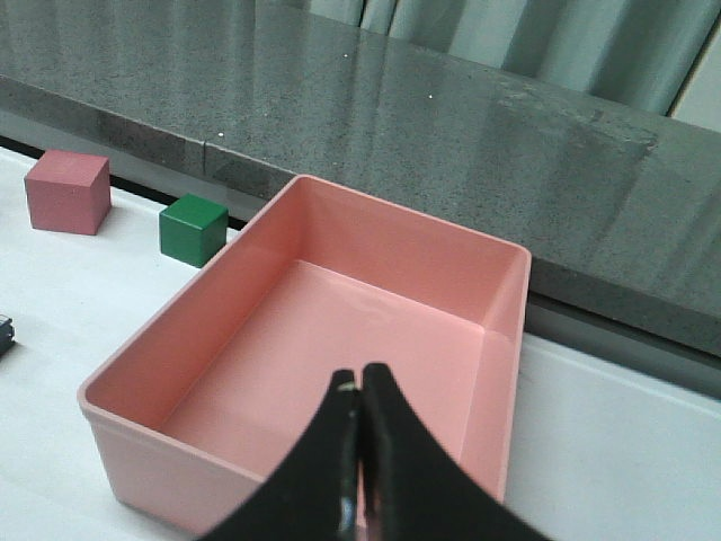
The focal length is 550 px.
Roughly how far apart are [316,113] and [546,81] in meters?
0.598

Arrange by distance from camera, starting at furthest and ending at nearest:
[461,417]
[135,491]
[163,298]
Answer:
[163,298]
[461,417]
[135,491]

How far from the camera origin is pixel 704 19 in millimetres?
955

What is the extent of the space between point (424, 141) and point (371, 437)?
2.146 ft

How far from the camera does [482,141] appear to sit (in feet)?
2.470

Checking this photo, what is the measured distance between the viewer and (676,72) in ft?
3.304

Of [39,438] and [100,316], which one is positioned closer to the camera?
[39,438]

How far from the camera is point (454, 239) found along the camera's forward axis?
0.531m

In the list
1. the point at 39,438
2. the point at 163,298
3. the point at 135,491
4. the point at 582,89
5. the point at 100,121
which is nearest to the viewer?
the point at 135,491

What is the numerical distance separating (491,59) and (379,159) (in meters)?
0.563

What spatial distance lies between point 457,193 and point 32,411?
0.441m

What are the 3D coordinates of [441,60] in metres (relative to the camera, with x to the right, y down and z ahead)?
(0.157, -0.367, 1.040)

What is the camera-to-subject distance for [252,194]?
595mm

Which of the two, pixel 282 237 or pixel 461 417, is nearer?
pixel 461 417

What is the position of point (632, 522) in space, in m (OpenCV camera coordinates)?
(0.210, 0.202, 0.426)

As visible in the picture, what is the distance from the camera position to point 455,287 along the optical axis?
1.832 ft

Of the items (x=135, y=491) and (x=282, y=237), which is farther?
(x=282, y=237)

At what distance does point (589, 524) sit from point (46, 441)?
397 millimetres

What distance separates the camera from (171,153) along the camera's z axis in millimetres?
596

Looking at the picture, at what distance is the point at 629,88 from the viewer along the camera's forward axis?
1052 mm

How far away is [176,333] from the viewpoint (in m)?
0.389

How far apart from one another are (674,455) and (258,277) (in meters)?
0.399

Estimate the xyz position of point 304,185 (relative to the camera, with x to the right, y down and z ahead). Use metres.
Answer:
(-0.052, -0.072, 0.551)
